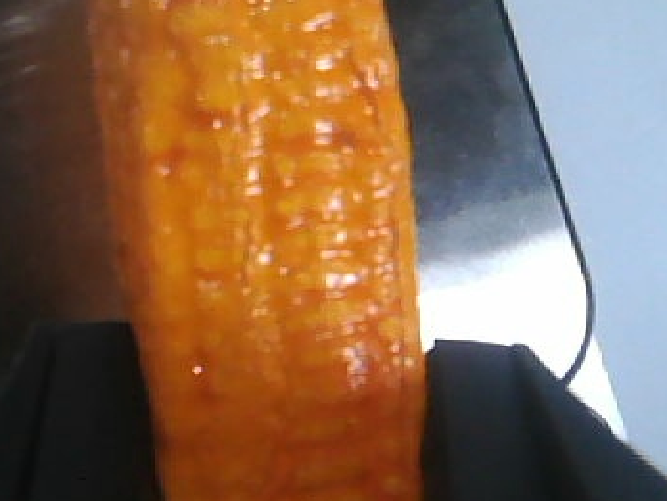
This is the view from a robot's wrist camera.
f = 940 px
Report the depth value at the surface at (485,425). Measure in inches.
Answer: 4.0
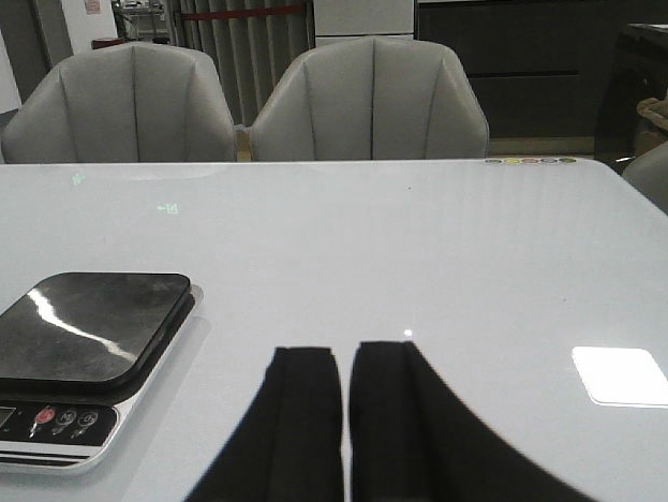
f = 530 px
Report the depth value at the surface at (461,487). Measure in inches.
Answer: 2.6
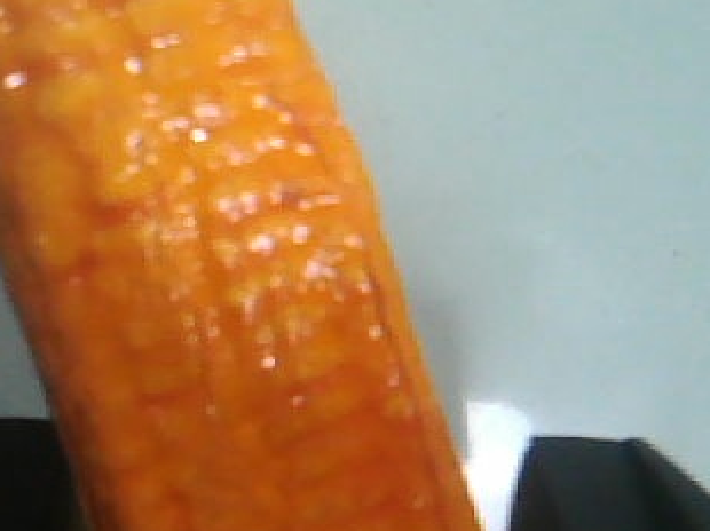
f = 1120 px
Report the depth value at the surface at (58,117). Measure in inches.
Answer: 3.6
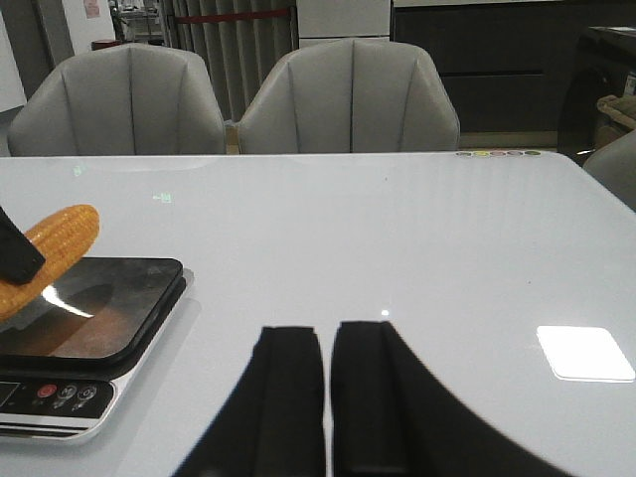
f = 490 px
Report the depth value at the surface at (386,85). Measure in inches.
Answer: 42.8
